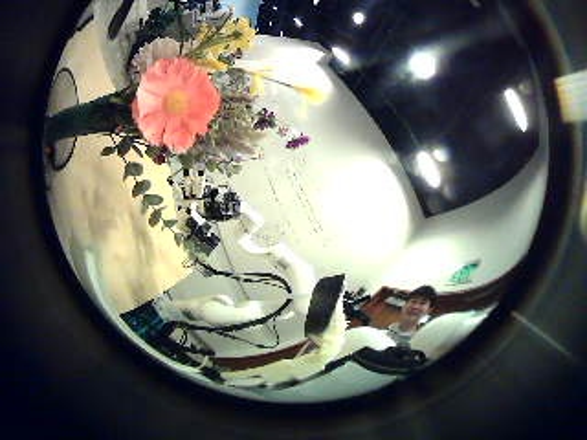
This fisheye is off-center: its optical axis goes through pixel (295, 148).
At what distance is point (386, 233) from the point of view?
1.48 m

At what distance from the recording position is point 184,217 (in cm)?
25.9

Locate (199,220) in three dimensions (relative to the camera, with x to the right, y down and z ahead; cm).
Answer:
(-22.4, 16.7, 25.6)

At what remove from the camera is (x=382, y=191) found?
180.3cm

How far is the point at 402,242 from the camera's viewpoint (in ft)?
4.78

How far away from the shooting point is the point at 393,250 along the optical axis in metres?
1.38

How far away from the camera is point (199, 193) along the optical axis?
1.097ft

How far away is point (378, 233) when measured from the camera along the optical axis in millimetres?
1462

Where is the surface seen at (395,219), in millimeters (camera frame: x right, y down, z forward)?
(1476, 1043, 1628)

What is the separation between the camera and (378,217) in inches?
62.33

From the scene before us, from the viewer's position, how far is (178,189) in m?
0.33
